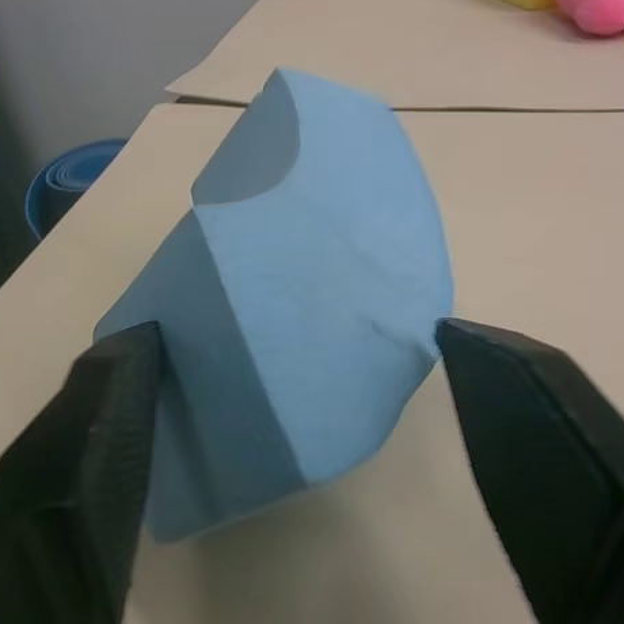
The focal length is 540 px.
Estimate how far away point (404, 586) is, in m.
0.101
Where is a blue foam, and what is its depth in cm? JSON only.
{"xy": [297, 292], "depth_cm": 9.0}
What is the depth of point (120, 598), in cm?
7.0
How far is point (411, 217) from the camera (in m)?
0.120
